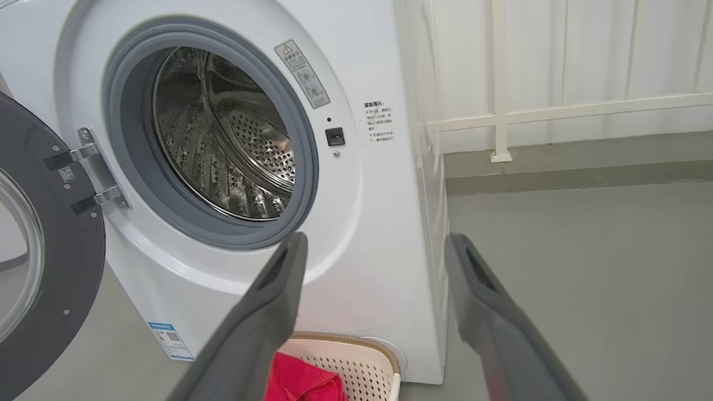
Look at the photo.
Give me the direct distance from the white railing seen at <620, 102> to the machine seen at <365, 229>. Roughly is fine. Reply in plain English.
They're about 107 cm apart.

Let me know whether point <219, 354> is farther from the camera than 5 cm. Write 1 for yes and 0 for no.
1

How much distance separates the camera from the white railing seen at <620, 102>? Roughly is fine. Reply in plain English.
Somewhere near 105 cm.

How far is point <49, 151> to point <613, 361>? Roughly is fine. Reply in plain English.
About 95 cm, straight-line.

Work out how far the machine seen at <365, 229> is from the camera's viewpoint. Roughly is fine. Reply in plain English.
It's 47 cm away.

